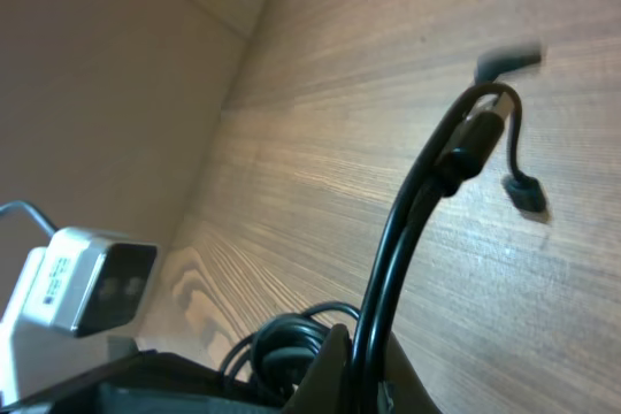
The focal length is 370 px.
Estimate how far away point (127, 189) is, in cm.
70.5
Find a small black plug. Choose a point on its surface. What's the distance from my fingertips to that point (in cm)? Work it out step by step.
Where the fingertips would meet: pixel (363, 343), depth ≈ 9.5 cm
Small black plug: pixel (524, 191), depth ≈ 25.6 cm
Forward = object depth − fingertip depth = 25.6 − 9.5 = 16.1 cm
Right of the fingertips ≈ 11.1 cm
Down from the fingertips ≈ -4.5 cm
Straight-line distance = √(forward² + right² + down²) = √(16.1² + 11.1² + (-4.5)²) = 20.1 cm
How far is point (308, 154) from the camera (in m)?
0.480
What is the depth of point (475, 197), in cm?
28.6
